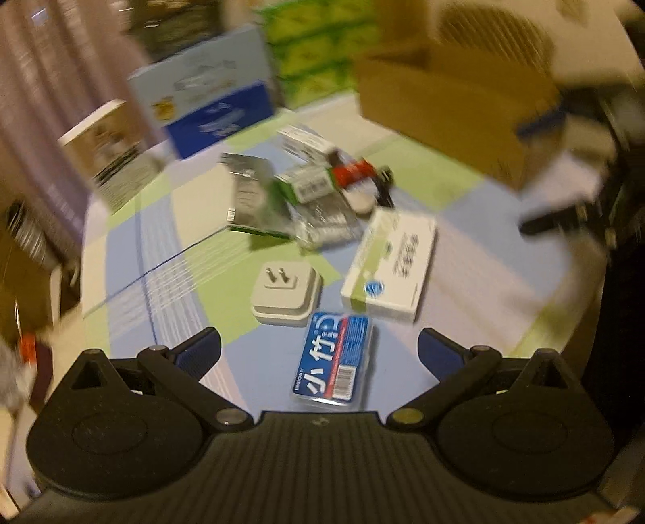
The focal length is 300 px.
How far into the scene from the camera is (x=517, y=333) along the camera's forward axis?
0.738 ft

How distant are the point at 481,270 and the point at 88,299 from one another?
525mm

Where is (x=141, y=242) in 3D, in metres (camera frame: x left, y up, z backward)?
(0.277, 0.023, -0.409)

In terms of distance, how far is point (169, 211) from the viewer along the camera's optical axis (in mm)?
443

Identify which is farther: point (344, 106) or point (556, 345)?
point (344, 106)

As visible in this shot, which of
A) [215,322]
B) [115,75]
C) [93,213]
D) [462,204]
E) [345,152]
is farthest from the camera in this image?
[115,75]

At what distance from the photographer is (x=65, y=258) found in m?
1.19

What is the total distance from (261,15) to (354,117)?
0.28 meters

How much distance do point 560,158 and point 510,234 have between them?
241 millimetres

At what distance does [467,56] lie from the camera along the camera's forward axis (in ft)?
1.39

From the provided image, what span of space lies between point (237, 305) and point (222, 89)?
0.43 m

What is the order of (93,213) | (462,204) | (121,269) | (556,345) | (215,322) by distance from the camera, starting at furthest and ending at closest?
(93,213)
(121,269)
(462,204)
(215,322)
(556,345)

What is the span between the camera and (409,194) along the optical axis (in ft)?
1.20

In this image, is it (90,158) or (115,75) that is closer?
(90,158)

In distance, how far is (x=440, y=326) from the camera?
0.25 m

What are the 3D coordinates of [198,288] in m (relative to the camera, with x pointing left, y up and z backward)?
(0.142, -0.037, -0.331)

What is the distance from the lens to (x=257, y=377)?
25.1 centimetres

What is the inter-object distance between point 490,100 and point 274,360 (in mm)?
370

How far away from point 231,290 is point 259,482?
0.961ft

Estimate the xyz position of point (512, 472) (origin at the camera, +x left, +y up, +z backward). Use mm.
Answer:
(-36, -40, -36)

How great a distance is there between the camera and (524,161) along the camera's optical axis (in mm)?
289

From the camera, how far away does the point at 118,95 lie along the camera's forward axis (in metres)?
1.03

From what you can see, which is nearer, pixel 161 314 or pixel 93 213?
pixel 161 314
